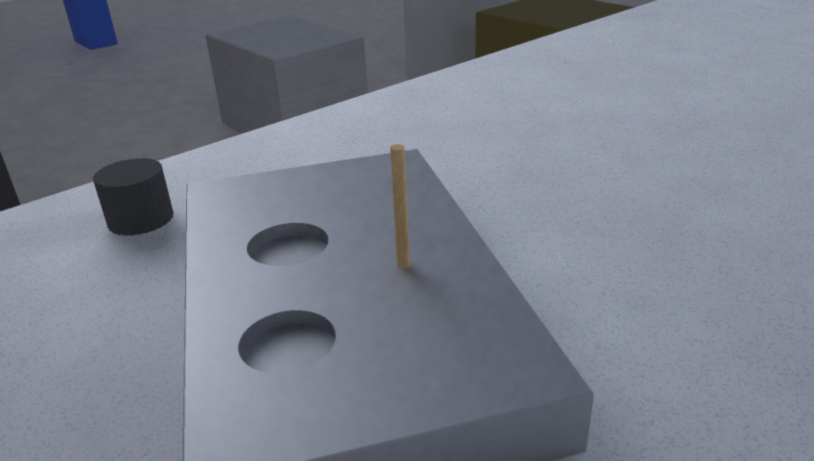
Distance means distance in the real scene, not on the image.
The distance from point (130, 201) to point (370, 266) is 6 in.
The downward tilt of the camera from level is 31°.
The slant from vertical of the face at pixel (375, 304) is 90°.
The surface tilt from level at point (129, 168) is 0°.
